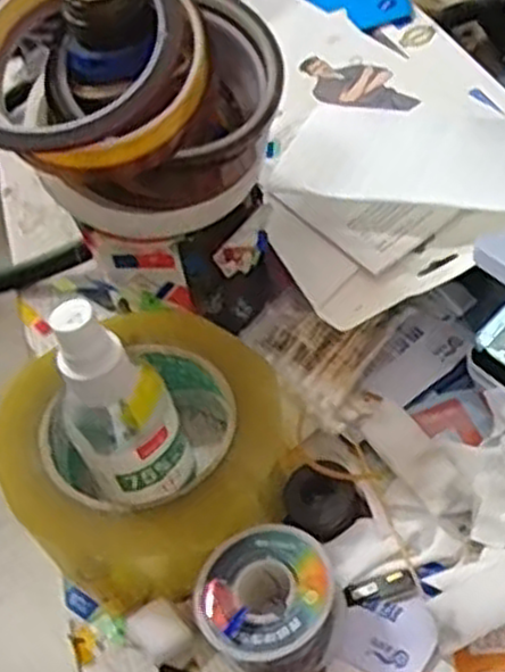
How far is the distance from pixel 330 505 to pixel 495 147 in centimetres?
19.8

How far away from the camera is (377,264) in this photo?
1.342ft

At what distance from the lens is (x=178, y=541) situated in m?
0.336

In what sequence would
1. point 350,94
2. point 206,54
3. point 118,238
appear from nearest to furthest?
point 206,54
point 118,238
point 350,94

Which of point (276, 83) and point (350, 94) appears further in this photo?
point (350, 94)

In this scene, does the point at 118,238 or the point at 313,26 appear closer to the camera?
the point at 118,238

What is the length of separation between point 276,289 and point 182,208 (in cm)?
9.3

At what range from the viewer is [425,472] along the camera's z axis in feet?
1.151

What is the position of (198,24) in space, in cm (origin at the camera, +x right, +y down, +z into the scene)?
(-1.9, -11.4, 31.7)

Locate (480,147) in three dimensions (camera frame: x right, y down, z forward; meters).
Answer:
(0.116, -0.095, 0.421)

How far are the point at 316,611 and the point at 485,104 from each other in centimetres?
29.2

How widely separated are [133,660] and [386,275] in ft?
0.673

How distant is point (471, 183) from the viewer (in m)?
0.402

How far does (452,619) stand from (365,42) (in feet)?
1.169

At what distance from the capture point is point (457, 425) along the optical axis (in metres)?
0.381

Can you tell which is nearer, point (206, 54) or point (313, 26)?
point (206, 54)

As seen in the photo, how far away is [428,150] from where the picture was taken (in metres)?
0.430

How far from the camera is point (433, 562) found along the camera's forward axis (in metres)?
0.343

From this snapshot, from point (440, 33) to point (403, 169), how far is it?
0.462ft

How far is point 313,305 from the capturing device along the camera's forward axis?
410mm

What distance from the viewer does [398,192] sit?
41.5 cm

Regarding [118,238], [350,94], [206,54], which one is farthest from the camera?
[350,94]

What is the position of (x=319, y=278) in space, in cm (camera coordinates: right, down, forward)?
(3.4, -2.8, 41.8)
